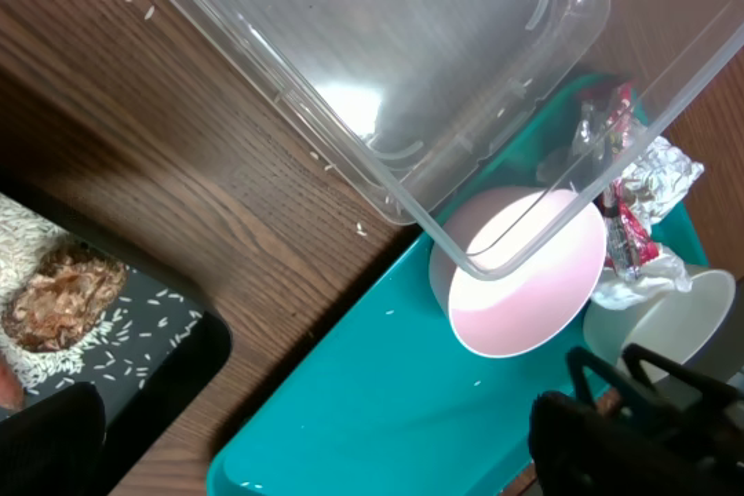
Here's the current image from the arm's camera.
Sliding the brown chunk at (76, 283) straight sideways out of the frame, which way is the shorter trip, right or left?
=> Left.
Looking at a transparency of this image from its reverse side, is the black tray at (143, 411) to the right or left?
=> Right.
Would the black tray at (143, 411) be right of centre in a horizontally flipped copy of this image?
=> Yes.
